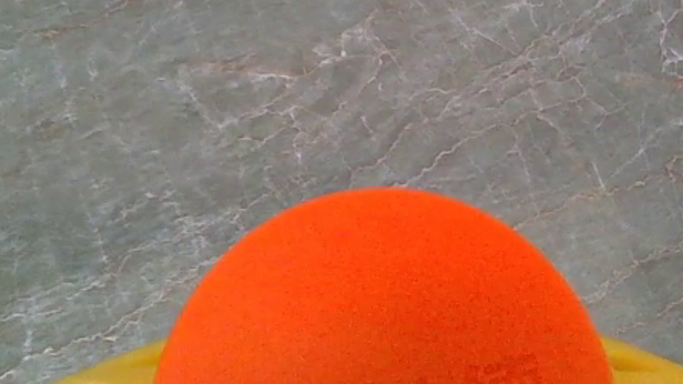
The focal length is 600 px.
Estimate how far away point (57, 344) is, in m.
0.206
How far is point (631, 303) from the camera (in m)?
0.201
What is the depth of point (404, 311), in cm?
6.5
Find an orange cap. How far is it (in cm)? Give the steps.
Pixel: (381, 357)
Edges: (163, 353), (602, 353)
Size in pixels = 602 − 163 = 439 px
Physical size ≈ 4.7 cm
Depth = focal length × physical size ÷ size in pixels = 600 × 4.7 ÷ 439 = 6.4 cm
